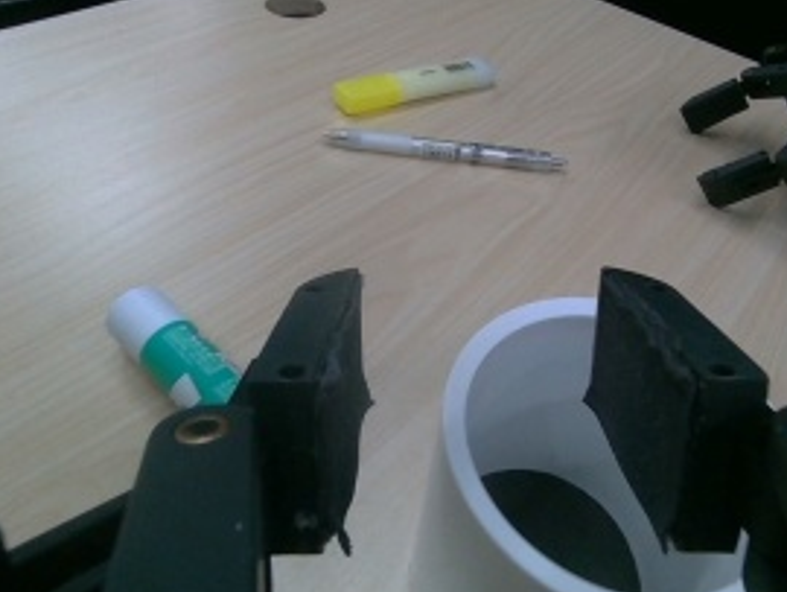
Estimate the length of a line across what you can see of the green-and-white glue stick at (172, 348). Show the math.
Actual span ≈ 2.4 cm
Endpoints: (149, 372), (194, 327)
Span in the image = √((194 - 149)² + (372 - 327)²) = 64 px
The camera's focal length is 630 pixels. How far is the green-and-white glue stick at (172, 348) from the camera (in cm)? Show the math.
Depth = focal length · actual span / span in the image = 630 · 2.4 / 64 = 23.6 cm
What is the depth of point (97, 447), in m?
0.232
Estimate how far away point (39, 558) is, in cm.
6.1
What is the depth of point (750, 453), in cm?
7.3
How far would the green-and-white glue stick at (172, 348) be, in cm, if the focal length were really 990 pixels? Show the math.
Depth = focal length · actual span / span in the image = 990 · 2.4 / 64 = 37.1 cm
